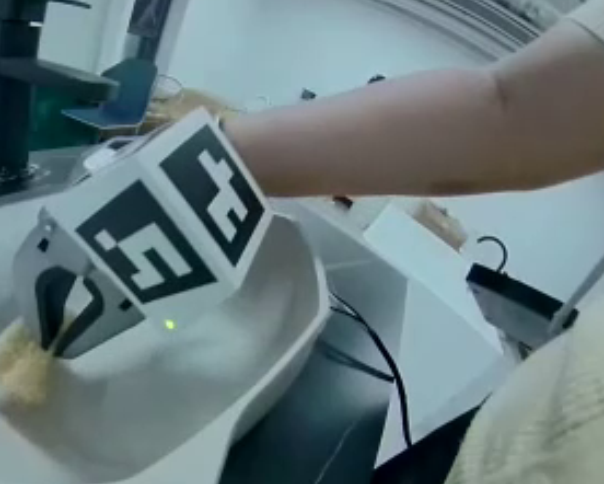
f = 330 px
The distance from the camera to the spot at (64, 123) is 1.83 metres.
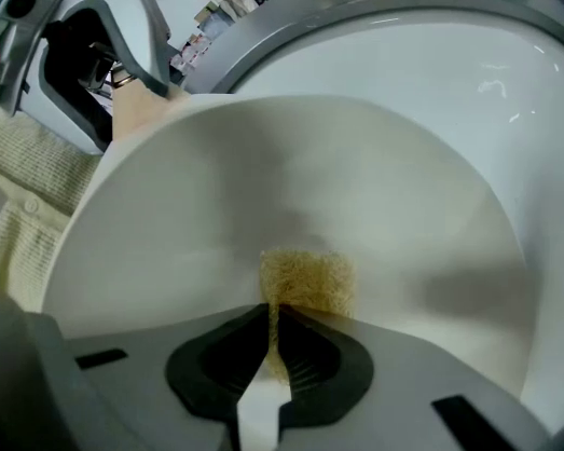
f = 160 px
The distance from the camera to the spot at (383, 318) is 0.11 metres.
